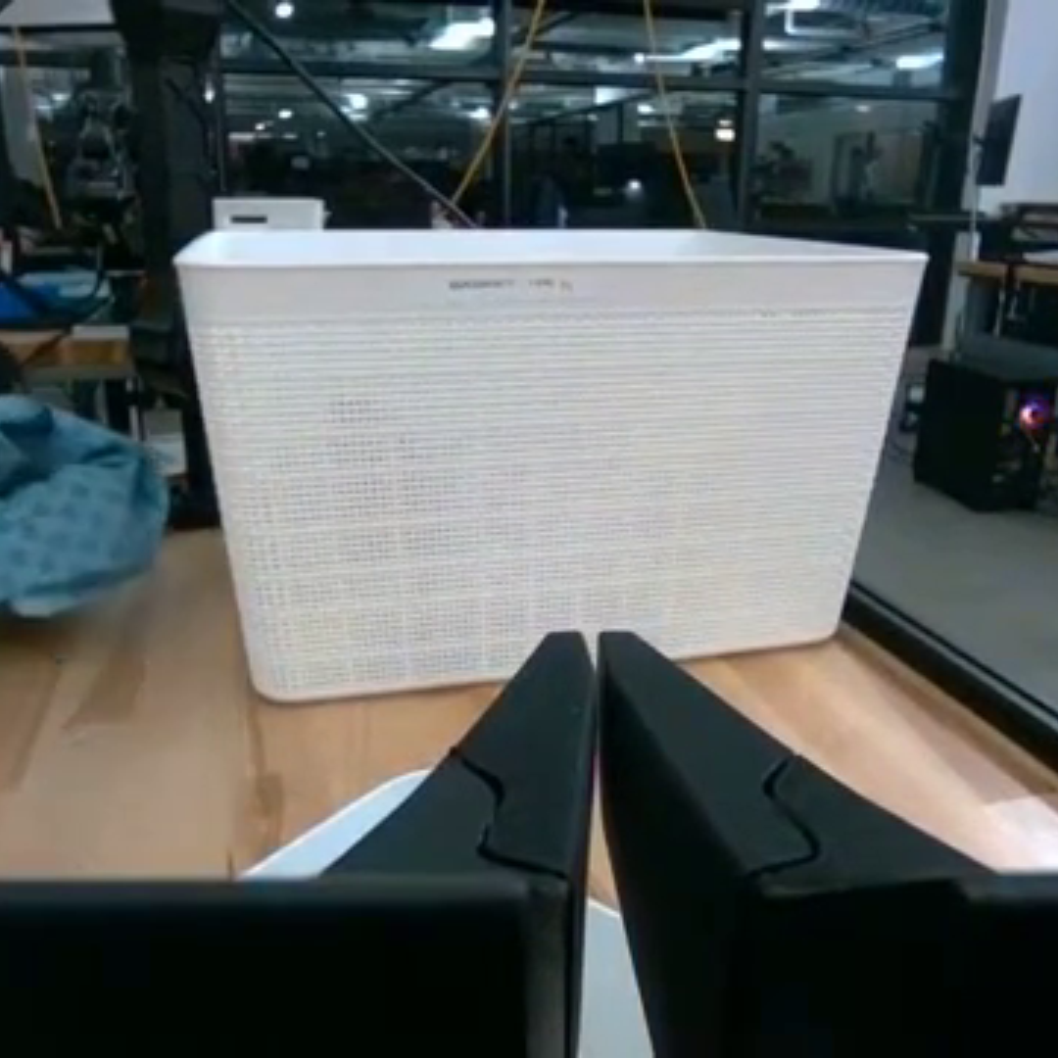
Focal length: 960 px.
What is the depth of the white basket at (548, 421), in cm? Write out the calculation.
Physical size ≈ 33.3 cm
Edge pixels: (216, 465), (874, 465)
Size in pixels = 874 - 216 = 658 px
Distance from the camera = focal length * physical size / size in pixels = 960 * 33.3 / 658 = 48.6 cm
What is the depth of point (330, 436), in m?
0.43
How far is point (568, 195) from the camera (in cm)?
463.8
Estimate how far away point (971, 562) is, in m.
3.10
